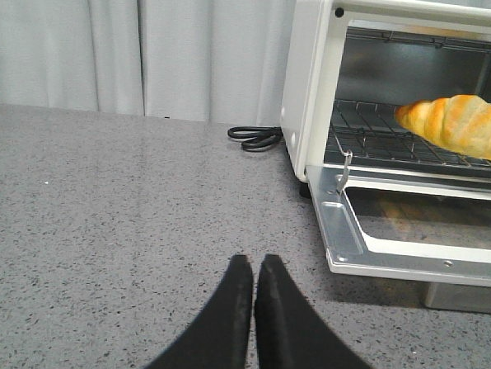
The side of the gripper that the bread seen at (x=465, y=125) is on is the right.
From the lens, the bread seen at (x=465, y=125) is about 37.6 centimetres away.
